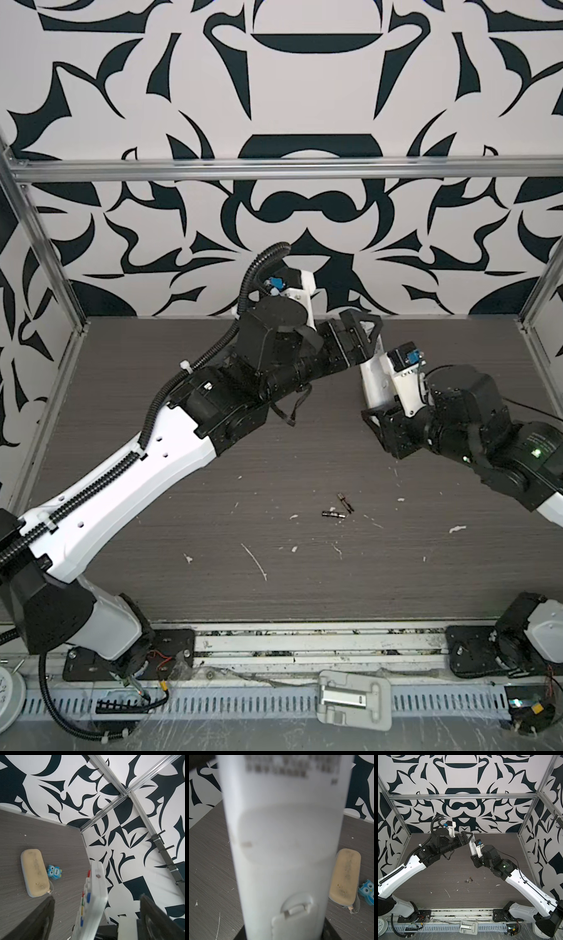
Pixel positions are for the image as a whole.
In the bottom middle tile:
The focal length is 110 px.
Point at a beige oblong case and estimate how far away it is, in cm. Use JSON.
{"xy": [345, 877], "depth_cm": 33.3}
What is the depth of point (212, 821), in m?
0.566
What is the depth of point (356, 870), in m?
0.339
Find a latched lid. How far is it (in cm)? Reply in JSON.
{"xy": [294, 923], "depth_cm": 5.6}
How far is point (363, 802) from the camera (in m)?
0.468
